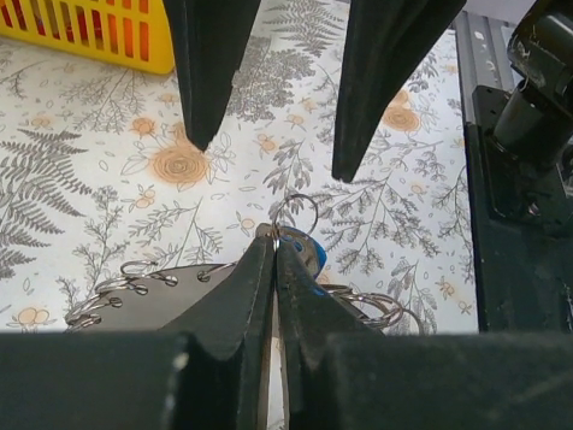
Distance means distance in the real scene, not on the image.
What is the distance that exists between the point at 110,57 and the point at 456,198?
0.33 m

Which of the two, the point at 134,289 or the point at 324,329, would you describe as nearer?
the point at 324,329

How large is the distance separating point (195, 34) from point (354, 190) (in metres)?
0.26

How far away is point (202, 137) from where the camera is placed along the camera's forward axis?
0.516 feet

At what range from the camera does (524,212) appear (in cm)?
38.8

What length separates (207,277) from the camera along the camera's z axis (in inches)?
11.95

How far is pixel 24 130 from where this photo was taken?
36.6 cm

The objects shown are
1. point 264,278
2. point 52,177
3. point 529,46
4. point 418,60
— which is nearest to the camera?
point 264,278

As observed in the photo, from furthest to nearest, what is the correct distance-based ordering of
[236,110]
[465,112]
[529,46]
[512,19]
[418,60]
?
1. [512,19]
2. [465,112]
3. [236,110]
4. [529,46]
5. [418,60]

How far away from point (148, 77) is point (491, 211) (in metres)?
0.33

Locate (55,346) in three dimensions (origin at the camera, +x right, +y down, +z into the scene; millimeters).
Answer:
(-16, 9, 33)

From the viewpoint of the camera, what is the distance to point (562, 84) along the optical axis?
0.35m

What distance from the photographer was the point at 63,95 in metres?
0.40

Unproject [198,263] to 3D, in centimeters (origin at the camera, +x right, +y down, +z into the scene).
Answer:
(-5.8, 3.2, 31.3)

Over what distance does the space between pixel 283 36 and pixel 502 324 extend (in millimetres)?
375

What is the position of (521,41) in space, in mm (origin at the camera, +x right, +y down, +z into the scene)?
(186, -137, 368)

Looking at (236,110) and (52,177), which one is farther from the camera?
(236,110)

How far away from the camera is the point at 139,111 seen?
0.40 metres

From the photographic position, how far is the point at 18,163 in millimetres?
344

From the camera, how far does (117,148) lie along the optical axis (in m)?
0.37

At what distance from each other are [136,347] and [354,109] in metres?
0.11

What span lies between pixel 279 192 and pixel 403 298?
0.396 feet

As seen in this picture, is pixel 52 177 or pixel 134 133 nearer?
pixel 52 177
